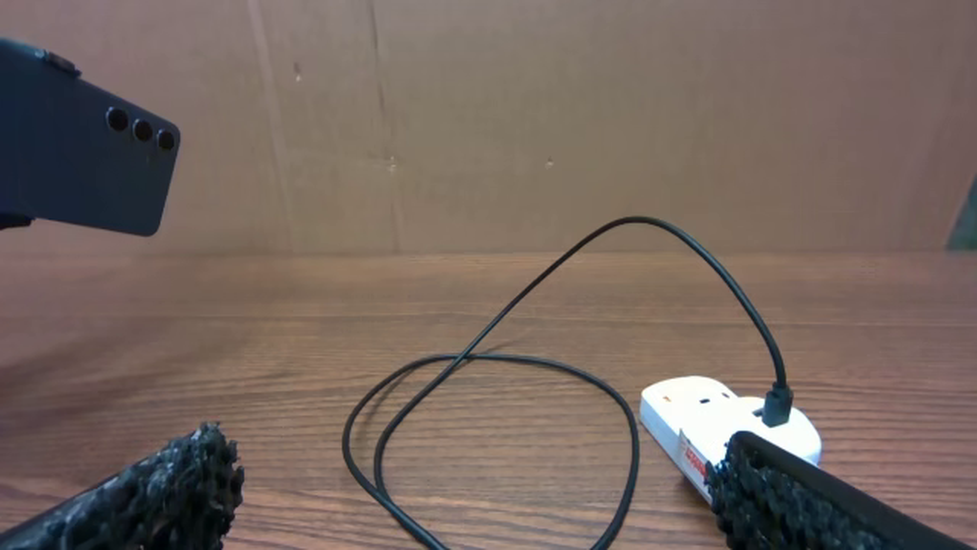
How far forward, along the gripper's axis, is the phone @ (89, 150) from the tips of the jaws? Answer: About 19.5 centimetres.
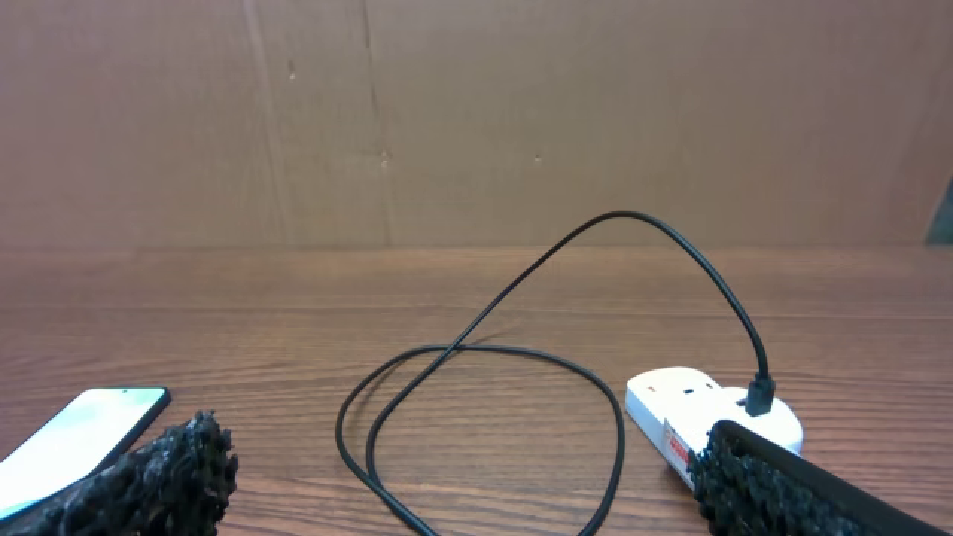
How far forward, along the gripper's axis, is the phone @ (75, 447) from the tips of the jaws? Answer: About 17.9 centimetres.
